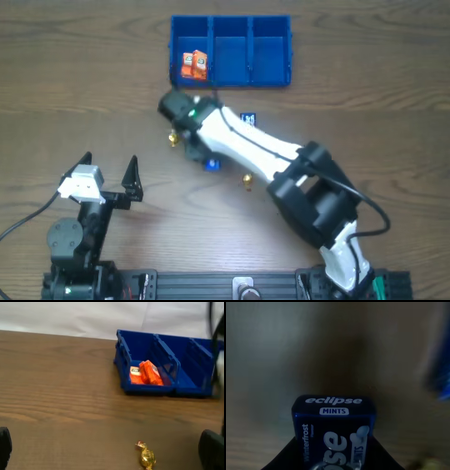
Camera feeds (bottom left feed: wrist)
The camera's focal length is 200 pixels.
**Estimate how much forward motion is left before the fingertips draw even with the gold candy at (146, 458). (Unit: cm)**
The gold candy at (146, 458) lies ahead of the gripper tips, along the gripper axis, by 11.8 cm.

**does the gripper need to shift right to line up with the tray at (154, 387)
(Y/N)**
Y

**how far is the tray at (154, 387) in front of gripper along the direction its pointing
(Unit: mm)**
The fingertips would come level with the tray at (154, 387) after a forward move of 258 mm.

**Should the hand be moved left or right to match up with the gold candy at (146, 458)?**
To reach the gold candy at (146, 458), the hand has to go right.

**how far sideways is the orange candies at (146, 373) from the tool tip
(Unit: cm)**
The off-center distance of the orange candies at (146, 373) from the gripper centerline is 7.5 cm to the right.

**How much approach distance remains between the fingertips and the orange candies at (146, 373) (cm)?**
Along the gripper's pointing direction, the orange candies at (146, 373) lies ahead of the fingertips by 29.2 cm.

